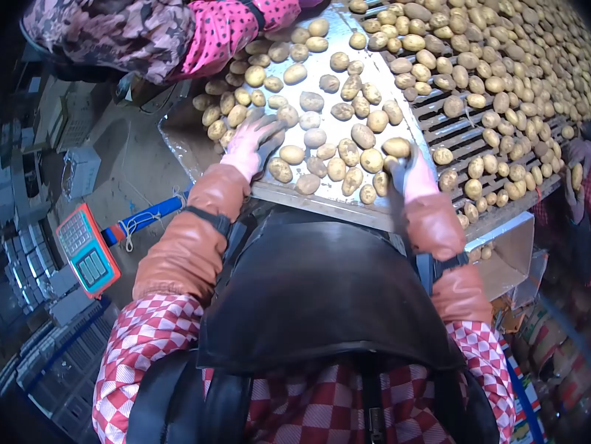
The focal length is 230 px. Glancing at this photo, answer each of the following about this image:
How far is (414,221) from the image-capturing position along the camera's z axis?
0.33m

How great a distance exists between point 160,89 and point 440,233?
1.81 metres

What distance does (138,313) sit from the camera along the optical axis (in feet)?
0.62

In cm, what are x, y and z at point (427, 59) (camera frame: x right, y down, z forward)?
(28.6, -36.0, 34.0)

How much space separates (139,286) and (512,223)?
82.2cm

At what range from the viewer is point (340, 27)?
37.8 centimetres

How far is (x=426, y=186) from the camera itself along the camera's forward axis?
348 millimetres

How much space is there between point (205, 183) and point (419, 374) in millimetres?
389

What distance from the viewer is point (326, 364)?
4.84 inches

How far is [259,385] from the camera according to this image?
0.12 m

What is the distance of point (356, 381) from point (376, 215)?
41.5 centimetres

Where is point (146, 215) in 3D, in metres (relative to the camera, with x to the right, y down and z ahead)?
(-0.562, -0.025, 0.722)

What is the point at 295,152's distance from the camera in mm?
468

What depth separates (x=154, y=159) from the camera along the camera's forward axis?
1.40 m

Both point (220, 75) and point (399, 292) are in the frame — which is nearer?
point (399, 292)

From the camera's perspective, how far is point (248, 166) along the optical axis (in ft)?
1.37

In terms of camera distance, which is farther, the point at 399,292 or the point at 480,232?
the point at 480,232

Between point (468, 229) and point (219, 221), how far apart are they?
1.843ft

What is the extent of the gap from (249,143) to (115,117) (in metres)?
1.99

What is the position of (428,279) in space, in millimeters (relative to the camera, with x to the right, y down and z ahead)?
(207, 90, 304)
